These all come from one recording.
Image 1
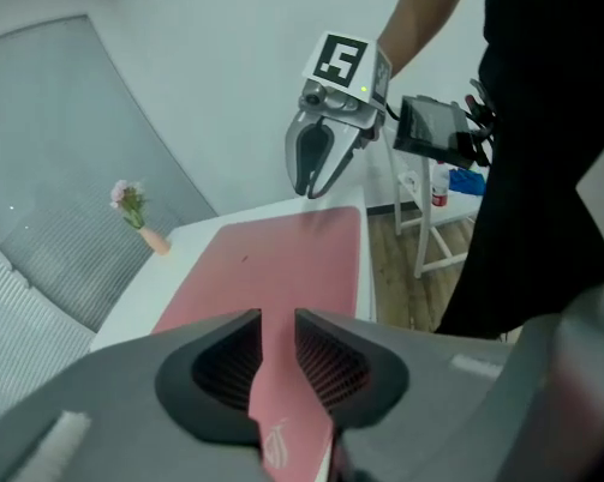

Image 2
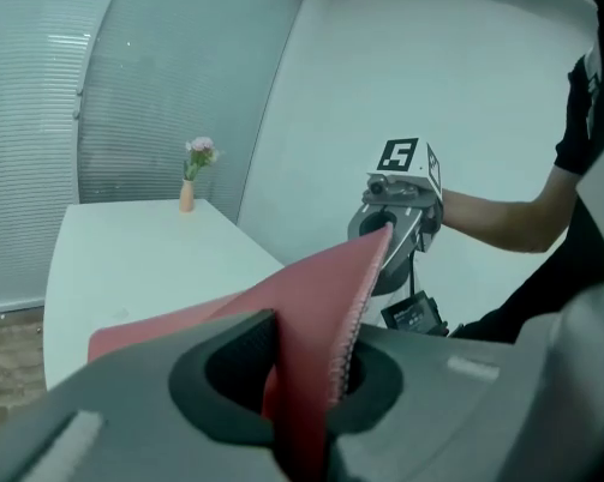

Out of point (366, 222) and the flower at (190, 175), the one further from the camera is the flower at (190, 175).
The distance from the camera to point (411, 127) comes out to 77.3 cm.
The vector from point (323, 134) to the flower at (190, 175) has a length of 81.3 cm.
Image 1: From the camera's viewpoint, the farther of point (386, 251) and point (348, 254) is point (386, 251).
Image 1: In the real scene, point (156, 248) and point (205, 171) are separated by 72.4 cm, point to point.
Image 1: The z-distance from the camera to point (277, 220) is 42.1 cm.
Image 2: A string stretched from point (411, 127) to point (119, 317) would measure 128.1 cm.
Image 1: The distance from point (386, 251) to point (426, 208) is 52.5 cm.
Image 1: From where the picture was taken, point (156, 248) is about 53.6 cm away.
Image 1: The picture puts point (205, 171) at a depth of 104.7 cm.
